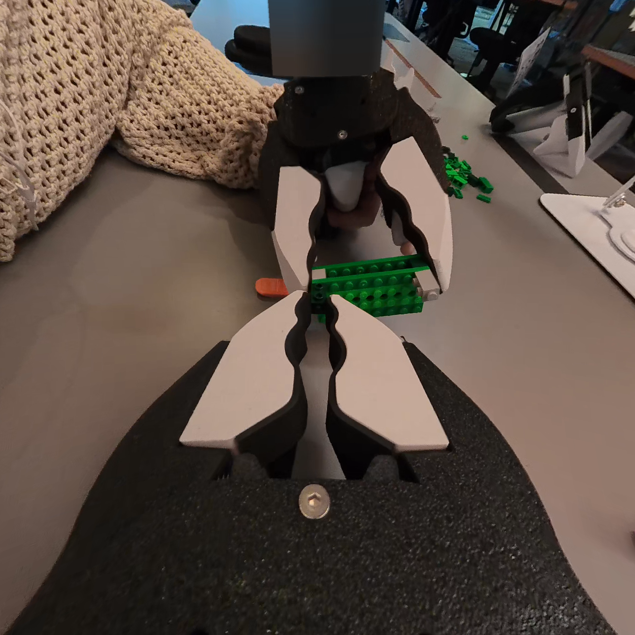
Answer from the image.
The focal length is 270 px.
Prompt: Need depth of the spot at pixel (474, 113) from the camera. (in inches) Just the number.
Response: 20.5

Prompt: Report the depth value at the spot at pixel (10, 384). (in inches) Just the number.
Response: 5.6

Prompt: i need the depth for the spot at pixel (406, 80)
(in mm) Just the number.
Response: 524

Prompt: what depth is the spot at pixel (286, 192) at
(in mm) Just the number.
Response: 161

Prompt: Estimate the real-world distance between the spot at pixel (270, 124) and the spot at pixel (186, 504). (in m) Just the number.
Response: 0.198

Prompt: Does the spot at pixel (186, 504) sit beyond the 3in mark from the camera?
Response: No.

